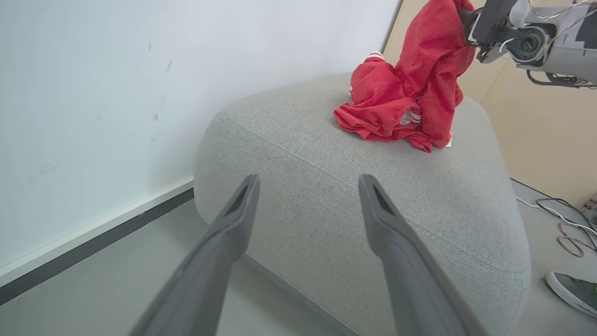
Q1. the camera and the big grey woven sofa seat seen at (x=306, y=147) more than 80 centimeters apart? Yes or no?
A1. no

Q2. Checking: how far is the surface at (x=482, y=235) from my camera right now? (Unit: cm)
A2. 30.1 centimeters

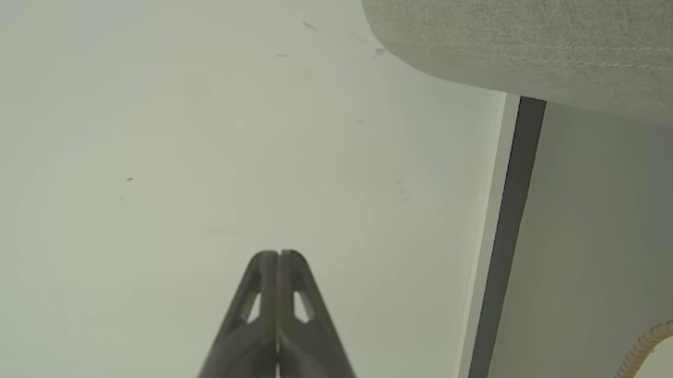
Q3. the camera and the surface at (x=119, y=12) more than 34 centimeters apart? Yes or no?
A3. yes

Q4. Checking: how far is the surface at (x=603, y=96) from my camera right now? (Unit: cm)
A4. 22.8 centimeters

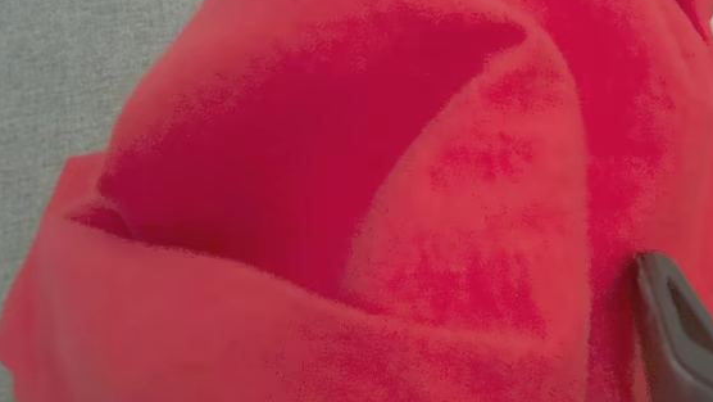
Q5. the camera and the surface at (x=85, y=44) more than 15 centimeters apart? Yes or no?
A5. yes

Q6. Checking: how far is the surface at (x=14, y=131) from my camera right now? (Unit: cm)
A6. 18.1 centimeters

